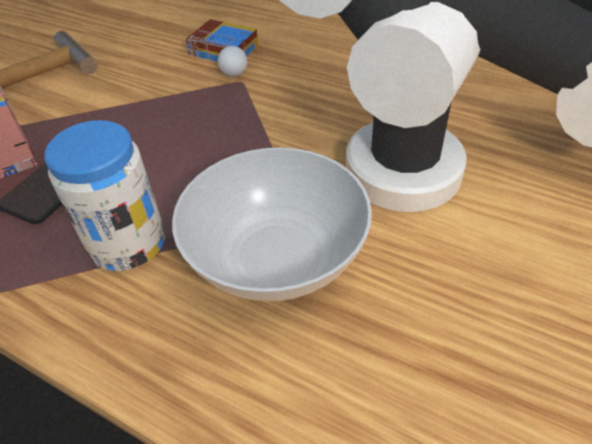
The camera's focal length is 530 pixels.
How far into the scene is point (504, 26), counting from the camera?
19.2 inches
Estimate the camera's range to the box at (220, 39).
32.0 inches
How far into the scene is the ball at (232, 61), counting from the camera?
30.0 inches
Point (6, 38) is how far from point (335, 153)?
24.9 inches
Between the jar at (105, 193) and point (335, 153), how much farther out is the latter?
7.7 inches
What is the range offset of the hammer at (50, 61) behind point (249, 166)?
9.4 inches
